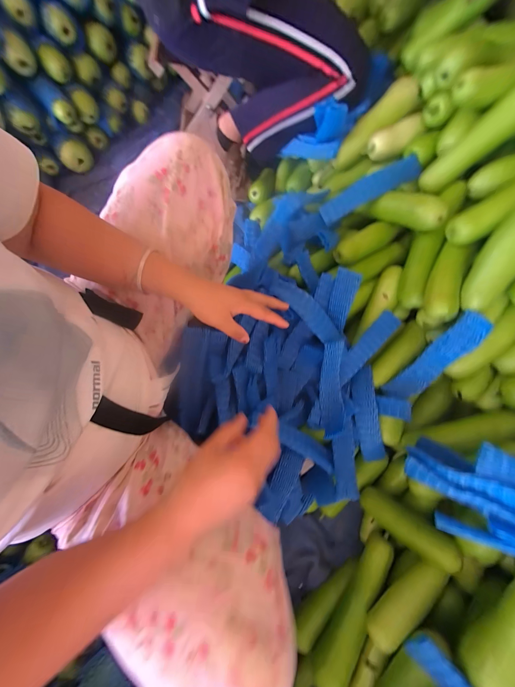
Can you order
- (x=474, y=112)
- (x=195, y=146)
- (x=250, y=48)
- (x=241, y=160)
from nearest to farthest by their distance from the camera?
(x=195, y=146) → (x=474, y=112) → (x=250, y=48) → (x=241, y=160)

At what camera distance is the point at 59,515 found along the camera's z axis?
0.980 feet

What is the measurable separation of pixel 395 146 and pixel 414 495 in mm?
783

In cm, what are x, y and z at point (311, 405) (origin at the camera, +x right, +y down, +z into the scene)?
(12.6, 14.4, 56.1)

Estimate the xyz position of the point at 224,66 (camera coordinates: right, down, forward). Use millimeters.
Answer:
(-76, -644, 559)

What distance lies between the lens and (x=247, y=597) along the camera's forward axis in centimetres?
24.9

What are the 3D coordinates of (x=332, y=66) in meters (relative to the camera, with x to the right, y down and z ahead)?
(0.171, -0.629, 0.545)

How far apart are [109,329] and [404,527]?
65.1cm

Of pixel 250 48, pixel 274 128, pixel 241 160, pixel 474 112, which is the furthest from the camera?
pixel 241 160

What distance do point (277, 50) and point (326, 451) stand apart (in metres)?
0.888

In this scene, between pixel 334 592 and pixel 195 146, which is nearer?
pixel 195 146

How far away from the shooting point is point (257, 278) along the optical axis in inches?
18.02

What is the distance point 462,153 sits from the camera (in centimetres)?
47.3

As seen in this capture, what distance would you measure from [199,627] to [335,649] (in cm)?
44.9

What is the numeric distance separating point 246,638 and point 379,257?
2.172ft

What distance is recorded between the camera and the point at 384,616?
0.437m

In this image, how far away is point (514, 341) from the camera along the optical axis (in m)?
0.453

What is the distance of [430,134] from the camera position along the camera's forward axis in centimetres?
53.8

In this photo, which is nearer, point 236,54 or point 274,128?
point 236,54

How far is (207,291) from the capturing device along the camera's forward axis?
1.066 feet

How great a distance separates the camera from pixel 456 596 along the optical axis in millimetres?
457

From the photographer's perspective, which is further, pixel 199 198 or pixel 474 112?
pixel 474 112

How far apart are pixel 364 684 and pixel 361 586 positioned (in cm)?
12.6
